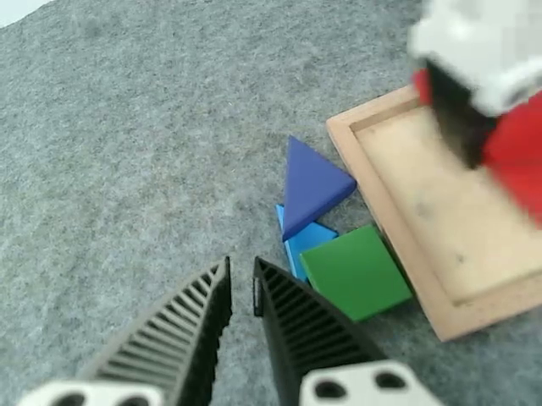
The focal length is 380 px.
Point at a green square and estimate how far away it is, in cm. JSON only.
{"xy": [356, 271], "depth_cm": 16.2}
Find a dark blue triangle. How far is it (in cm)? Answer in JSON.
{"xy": [312, 181], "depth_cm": 19.2}
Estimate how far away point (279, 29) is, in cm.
26.9
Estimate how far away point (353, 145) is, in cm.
20.2
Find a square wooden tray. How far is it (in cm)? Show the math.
Position in the image: (398, 220)
Opposite edges: (387, 93), (508, 317)
Span in pixels = √((508 − 387)² + (317 − 93)²) = 255 px
Physical span ≈ 12.6 cm
Depth = focal length × physical span / span in pixels = 380 × 12.6 / 255 = 18.8 cm
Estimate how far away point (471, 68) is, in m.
0.107
